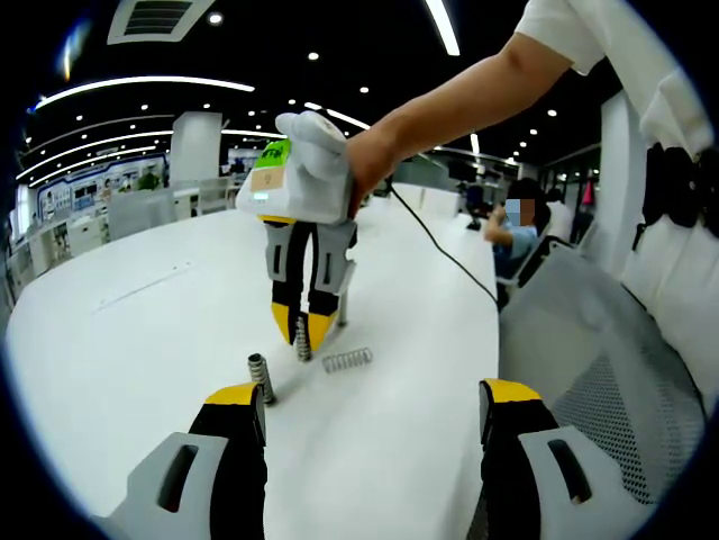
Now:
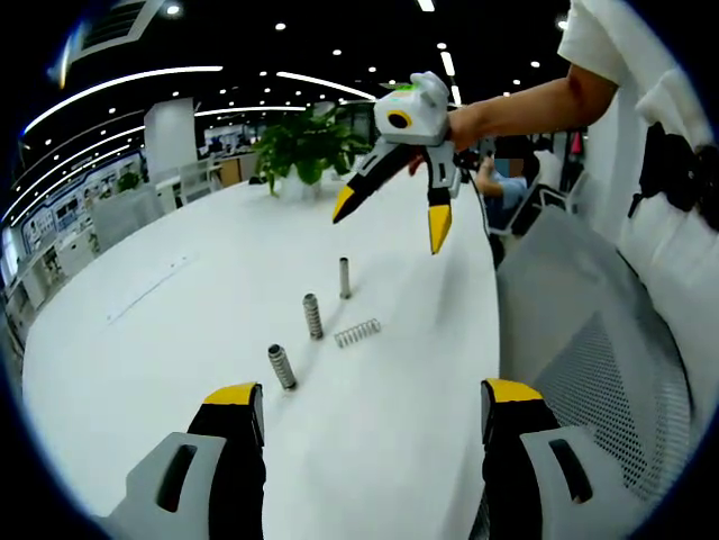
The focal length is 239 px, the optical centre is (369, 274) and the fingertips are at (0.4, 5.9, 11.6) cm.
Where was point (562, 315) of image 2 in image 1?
[564, 357]
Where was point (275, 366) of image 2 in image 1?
[254, 376]
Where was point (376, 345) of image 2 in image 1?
[367, 373]
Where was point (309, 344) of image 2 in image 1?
[295, 364]
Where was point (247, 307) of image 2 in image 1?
[239, 319]
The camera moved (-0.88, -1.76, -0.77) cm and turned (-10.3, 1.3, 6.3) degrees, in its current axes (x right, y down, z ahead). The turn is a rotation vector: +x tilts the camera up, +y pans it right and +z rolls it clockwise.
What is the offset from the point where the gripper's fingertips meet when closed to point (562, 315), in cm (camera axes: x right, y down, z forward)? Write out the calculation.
Match in image 1: (564, 357)
Lens distortion: too large to triangulate
Depth ≈ 22.5 cm
Right of the camera ≈ 24.4 cm
Down from the camera ≈ 5.2 cm
Offset = (right, down, depth) - fingertips = (24.4, 5.2, 22.5) - (0.4, 5.9, 11.6) = (24.0, -0.7, 10.9) cm
Between the fingers? no
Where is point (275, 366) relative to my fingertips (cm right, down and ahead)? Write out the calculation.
Match in image 1: (254, 376)
Lens distortion: too large to triangulate
Depth ≈ 18.4 cm
Right of the camera ≈ -8.1 cm
Down from the camera ≈ 7.9 cm
Offset = (right, down, depth) - fingertips = (-8.1, 7.9, 18.4) - (0.4, 5.9, 11.6) = (-8.5, 2.0, 6.8) cm
Between the fingers? no
